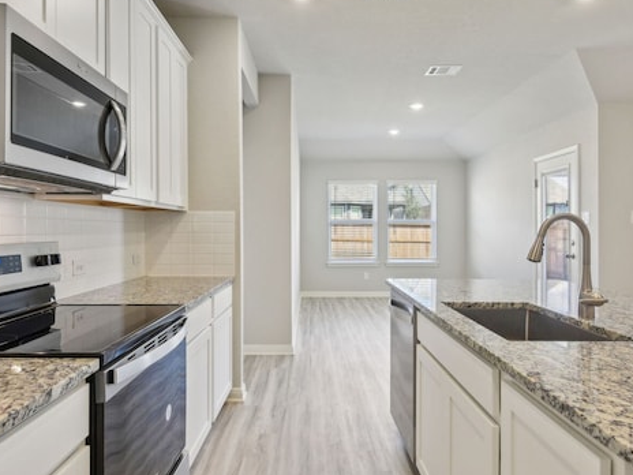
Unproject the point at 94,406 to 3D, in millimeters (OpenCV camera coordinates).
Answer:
(-555, 421, 1115)

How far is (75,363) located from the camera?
107 centimetres

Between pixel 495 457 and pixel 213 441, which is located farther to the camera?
pixel 213 441

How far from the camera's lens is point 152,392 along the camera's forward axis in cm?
146

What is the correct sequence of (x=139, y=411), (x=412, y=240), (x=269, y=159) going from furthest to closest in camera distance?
(x=412, y=240) → (x=269, y=159) → (x=139, y=411)

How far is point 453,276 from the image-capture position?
318 inches

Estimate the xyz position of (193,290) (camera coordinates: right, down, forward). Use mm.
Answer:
(-651, 275, 2341)

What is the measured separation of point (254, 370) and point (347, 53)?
277cm

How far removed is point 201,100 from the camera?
303 centimetres

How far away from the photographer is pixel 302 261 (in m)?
7.87

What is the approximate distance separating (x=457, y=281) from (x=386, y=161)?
18.6ft

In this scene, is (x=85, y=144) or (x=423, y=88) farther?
(x=423, y=88)

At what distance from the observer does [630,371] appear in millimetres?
978

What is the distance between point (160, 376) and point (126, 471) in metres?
0.35

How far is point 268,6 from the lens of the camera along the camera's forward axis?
9.39 feet

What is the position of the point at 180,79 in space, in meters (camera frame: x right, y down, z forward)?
(-0.87, -1.01, 2.81)

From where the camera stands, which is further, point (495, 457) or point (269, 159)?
point (269, 159)

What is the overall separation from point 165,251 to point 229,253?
1.41 ft

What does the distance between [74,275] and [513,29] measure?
3.33 meters

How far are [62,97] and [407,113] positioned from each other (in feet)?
16.3

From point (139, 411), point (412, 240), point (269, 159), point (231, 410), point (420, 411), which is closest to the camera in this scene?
point (139, 411)

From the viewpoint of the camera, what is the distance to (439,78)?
14.4 feet

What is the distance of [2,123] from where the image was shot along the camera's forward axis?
1.10m
